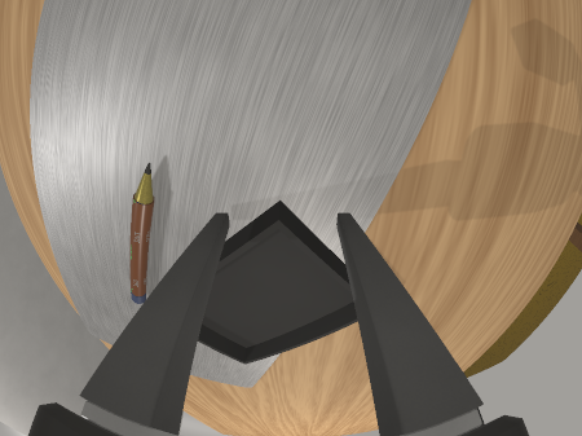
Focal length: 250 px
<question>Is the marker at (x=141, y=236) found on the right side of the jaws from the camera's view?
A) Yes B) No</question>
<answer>B) No</answer>
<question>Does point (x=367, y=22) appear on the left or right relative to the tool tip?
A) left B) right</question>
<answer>B) right</answer>
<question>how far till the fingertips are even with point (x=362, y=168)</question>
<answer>0.5 cm</answer>
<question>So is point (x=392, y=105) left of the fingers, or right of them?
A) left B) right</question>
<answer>B) right</answer>
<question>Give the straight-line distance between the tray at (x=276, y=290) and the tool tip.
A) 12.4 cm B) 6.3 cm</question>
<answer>B) 6.3 cm</answer>
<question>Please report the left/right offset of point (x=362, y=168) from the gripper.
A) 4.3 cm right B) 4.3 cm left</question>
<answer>A) 4.3 cm right</answer>
